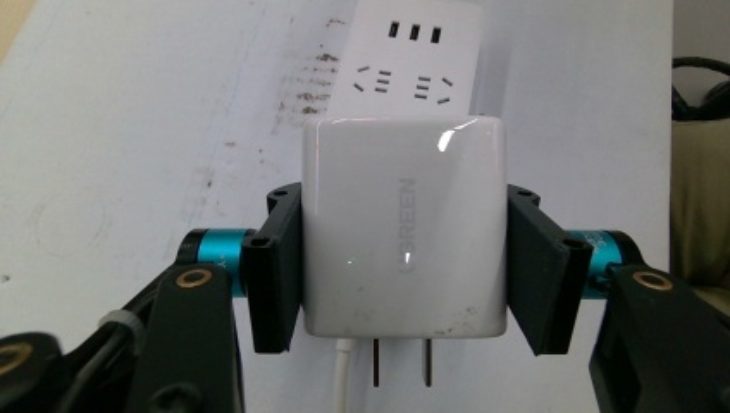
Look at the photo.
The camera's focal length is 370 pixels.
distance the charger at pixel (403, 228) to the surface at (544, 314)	4 cm.
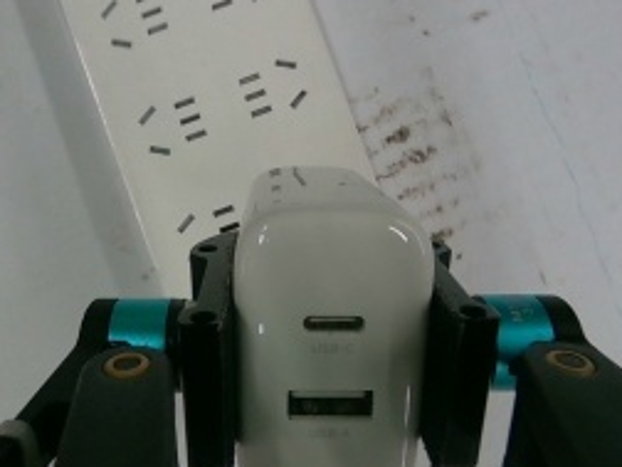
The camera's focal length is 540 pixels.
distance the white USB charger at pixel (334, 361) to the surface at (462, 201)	16 cm.
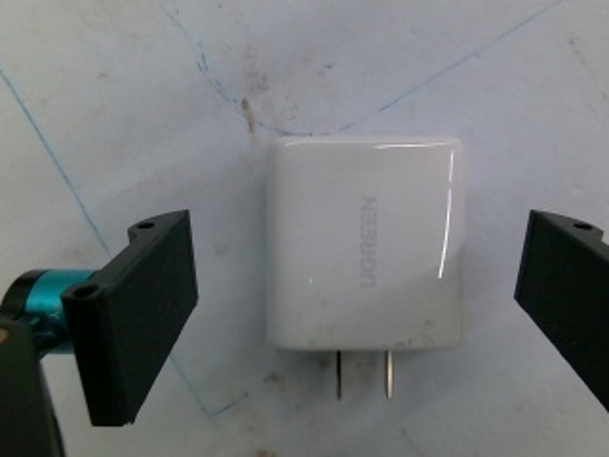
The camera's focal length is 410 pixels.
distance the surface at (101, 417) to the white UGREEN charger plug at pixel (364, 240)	6 cm.
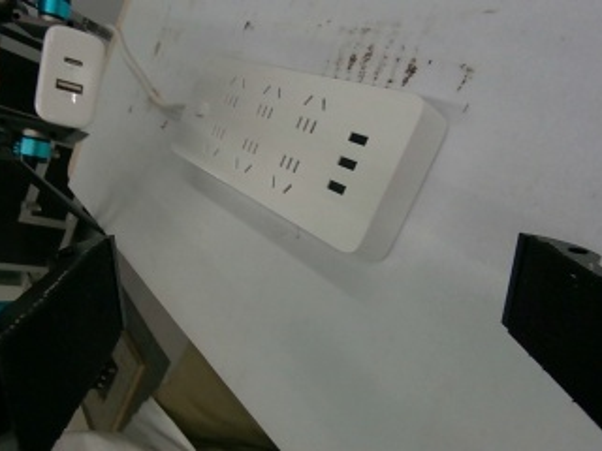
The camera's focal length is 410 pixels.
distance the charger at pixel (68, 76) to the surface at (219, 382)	37 cm.
